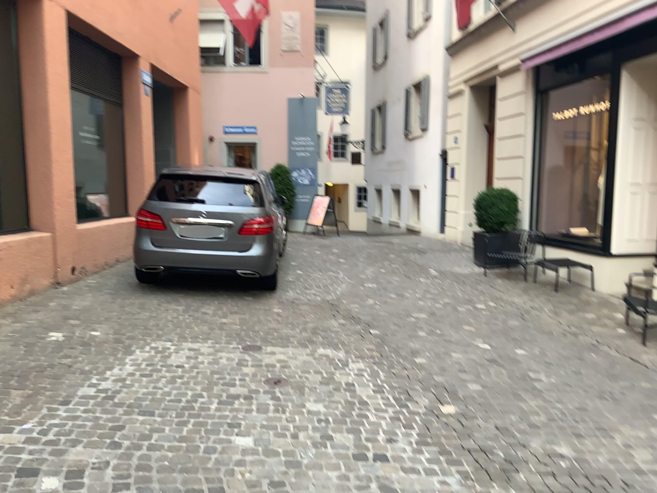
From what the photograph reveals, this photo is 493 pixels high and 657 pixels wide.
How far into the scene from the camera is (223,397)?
3.61 metres

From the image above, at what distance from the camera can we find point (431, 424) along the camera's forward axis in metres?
3.52

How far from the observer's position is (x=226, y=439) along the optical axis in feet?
10.0

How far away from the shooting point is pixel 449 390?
4.11 m

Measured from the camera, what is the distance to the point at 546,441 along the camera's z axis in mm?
3418

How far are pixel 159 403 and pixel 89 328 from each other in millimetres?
1762

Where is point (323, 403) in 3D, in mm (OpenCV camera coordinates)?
(2, 1056, 3680)

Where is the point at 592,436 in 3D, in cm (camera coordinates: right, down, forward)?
(175, 123, 354)

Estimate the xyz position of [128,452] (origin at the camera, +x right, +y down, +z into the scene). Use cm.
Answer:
(-100, 106, 281)

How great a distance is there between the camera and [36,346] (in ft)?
13.9

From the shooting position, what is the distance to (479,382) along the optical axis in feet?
14.2

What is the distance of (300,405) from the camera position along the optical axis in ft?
11.8

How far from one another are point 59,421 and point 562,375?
3.86m

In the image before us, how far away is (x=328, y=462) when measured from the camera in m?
2.91
